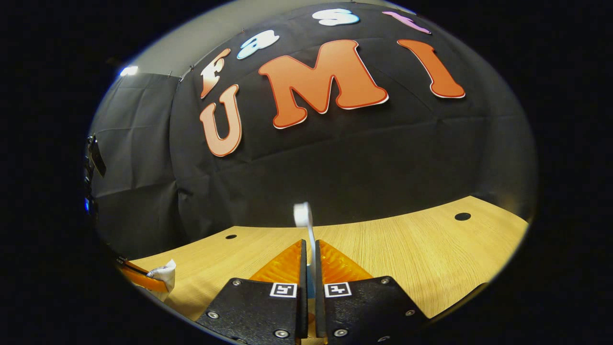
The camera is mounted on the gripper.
farther from camera: the spot at (329, 260) or the spot at (342, 113)?
the spot at (342, 113)

